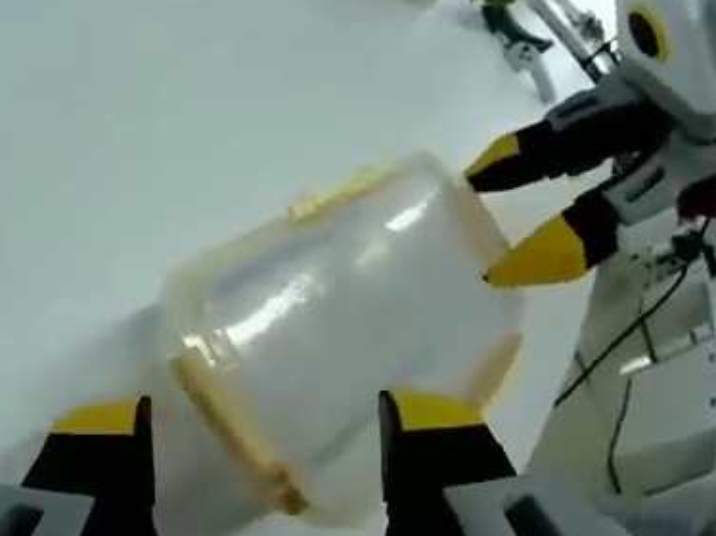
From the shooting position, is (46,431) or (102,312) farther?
(102,312)

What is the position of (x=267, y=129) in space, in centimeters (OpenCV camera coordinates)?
(-5.9, -9.1, 25.3)

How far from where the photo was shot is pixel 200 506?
0.15m

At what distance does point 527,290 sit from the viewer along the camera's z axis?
0.37 meters

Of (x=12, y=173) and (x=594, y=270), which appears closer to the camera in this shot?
(x=12, y=173)

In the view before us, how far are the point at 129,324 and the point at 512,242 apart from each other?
341mm

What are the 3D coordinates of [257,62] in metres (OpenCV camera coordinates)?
(-0.072, -0.155, 0.273)

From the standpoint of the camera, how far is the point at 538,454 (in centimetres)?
156.8

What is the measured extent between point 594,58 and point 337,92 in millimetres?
2873

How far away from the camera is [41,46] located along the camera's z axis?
0.551 ft

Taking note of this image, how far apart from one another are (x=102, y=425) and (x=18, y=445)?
0.09 meters

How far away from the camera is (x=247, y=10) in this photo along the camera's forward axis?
0.29 metres

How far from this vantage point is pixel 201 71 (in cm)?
23.7

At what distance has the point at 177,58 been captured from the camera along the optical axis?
229 mm

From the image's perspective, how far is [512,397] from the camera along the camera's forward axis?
0.992 ft

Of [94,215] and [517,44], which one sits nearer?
[94,215]

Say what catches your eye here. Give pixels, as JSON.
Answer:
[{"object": "clear plastic food container", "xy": [345, 314]}]

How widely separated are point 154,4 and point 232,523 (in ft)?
1.14
